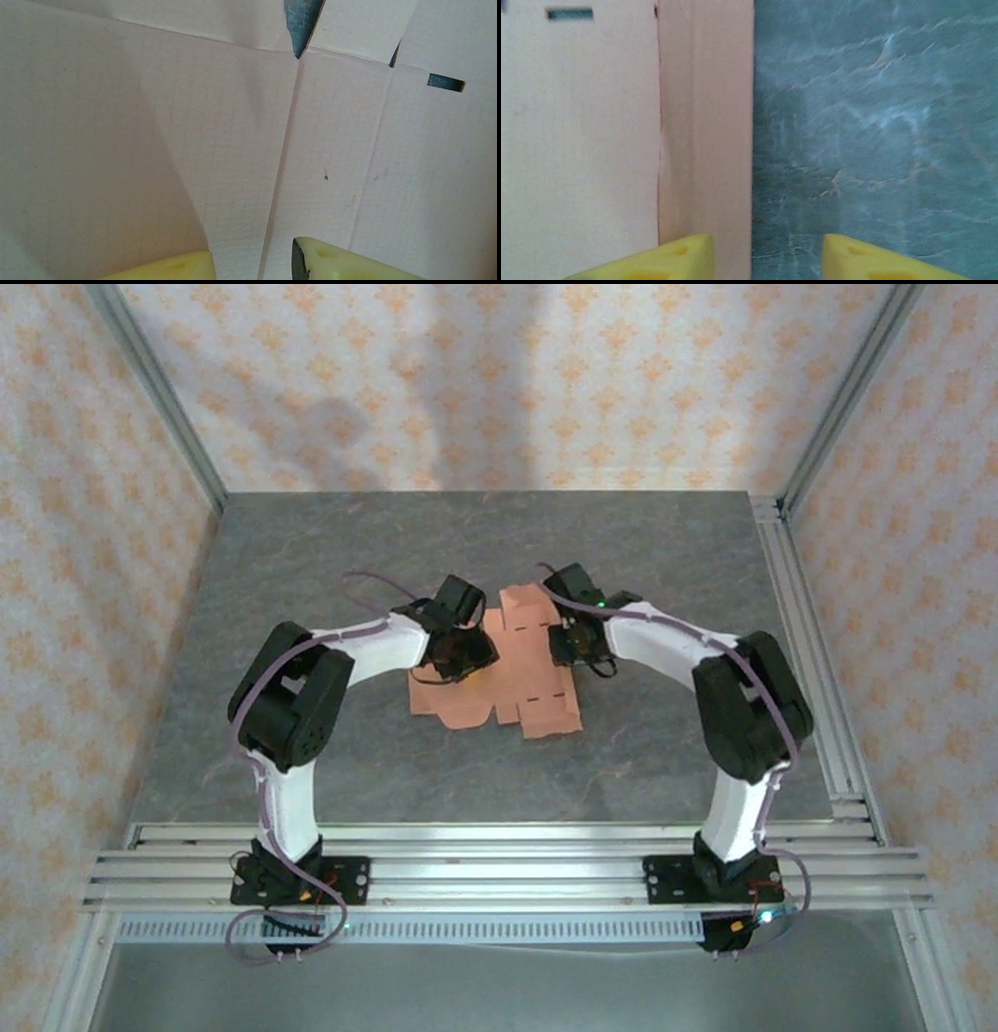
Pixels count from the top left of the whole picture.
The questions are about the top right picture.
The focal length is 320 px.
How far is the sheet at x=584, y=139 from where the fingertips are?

Looks like 3.4in.

